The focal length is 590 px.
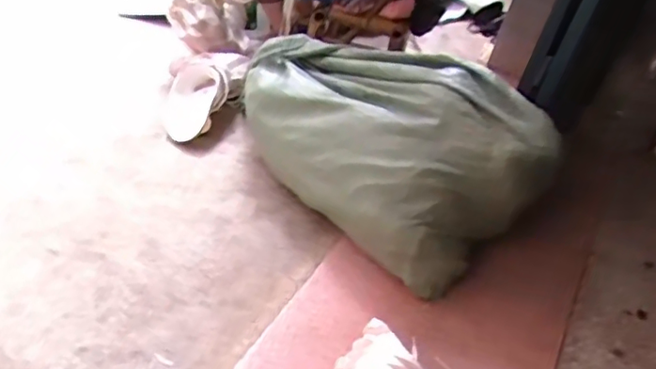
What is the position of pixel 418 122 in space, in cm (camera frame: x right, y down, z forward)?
(18.7, -12.7, 122.6)

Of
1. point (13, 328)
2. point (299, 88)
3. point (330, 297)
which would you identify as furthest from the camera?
point (299, 88)

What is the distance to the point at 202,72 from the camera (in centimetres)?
169.8

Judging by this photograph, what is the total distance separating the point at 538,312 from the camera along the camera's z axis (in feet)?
4.526

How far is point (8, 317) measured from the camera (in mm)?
1087

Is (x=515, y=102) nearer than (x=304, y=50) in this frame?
Yes

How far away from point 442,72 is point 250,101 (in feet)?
1.537

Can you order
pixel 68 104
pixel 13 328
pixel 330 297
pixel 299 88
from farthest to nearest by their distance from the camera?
pixel 68 104, pixel 299 88, pixel 330 297, pixel 13 328

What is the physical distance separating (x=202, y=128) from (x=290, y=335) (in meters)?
0.675

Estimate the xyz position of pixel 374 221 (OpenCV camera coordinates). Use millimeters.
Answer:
(94, 75, 1197)

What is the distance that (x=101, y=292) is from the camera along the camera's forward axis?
1167 mm

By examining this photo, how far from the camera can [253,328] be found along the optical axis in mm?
1148

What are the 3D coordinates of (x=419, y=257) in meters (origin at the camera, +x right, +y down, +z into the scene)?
(0.183, 0.145, 1.182)

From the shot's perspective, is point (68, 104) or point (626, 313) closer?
point (626, 313)

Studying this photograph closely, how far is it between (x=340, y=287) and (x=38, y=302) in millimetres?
589

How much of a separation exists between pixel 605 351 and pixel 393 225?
0.516m

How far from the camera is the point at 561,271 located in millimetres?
1410

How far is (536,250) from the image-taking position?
1377 mm

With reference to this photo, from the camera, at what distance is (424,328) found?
118.8 cm

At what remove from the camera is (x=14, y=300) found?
1124 mm

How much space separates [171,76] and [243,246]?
26.28 inches

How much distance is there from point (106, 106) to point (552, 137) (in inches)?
46.00

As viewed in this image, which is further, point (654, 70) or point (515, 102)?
point (654, 70)
